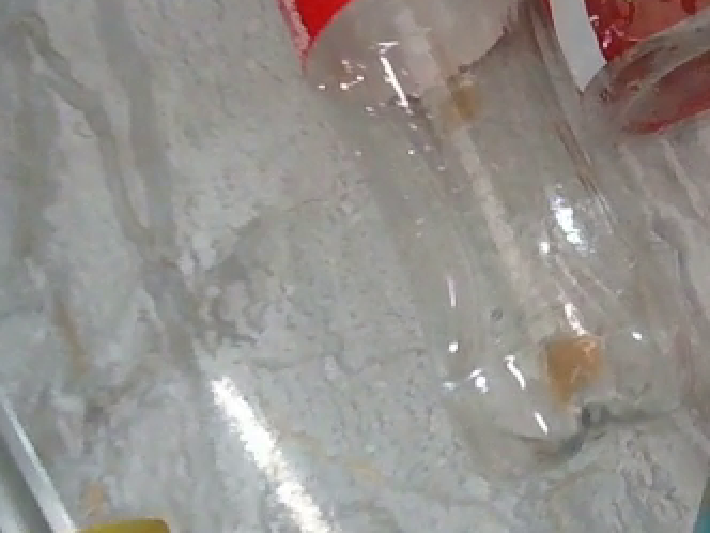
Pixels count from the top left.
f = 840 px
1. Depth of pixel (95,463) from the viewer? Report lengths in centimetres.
Approximately 27.8 cm.
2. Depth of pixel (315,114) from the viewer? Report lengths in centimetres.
Approximately 26.9 cm.
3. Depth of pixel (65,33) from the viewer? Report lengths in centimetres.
Approximately 31.1 cm.
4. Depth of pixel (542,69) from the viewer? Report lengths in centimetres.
Approximately 24.4 cm.
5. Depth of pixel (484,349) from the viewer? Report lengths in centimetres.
Approximately 23.8 cm.
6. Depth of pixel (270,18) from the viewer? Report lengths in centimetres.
Approximately 28.1 cm.
